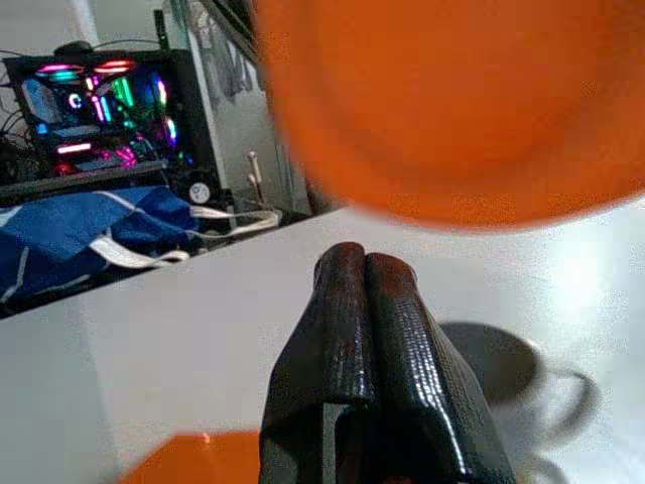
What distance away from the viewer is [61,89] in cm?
98.4

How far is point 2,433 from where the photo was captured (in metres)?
0.326

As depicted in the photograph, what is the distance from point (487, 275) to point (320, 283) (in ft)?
1.408

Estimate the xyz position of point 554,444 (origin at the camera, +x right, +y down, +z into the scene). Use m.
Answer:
(0.133, 0.117, 0.240)

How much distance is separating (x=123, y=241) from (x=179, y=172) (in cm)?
27.8

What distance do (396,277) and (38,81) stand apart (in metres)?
1.182

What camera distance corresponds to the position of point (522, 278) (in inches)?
17.80

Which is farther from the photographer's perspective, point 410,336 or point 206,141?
point 206,141

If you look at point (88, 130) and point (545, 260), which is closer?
point (545, 260)

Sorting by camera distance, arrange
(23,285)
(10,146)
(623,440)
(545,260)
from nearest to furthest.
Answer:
(623,440)
(545,260)
(23,285)
(10,146)

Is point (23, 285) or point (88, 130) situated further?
point (88, 130)

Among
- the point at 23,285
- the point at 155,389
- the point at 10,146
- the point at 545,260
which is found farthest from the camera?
the point at 10,146

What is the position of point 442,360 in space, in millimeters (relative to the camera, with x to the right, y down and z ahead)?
(18, 18, 63)

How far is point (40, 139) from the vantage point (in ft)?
3.194

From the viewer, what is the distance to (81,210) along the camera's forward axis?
2.219 feet

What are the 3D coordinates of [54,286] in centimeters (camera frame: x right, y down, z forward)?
(-43.2, 6.7, 64.4)

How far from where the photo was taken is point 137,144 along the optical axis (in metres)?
1.112

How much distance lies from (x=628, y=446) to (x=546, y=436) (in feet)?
0.132

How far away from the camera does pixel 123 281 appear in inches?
23.82

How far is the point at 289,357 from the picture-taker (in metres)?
0.068

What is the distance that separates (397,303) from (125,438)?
31.2cm

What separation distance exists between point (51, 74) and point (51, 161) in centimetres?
20.6

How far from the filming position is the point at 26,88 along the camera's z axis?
94.4cm
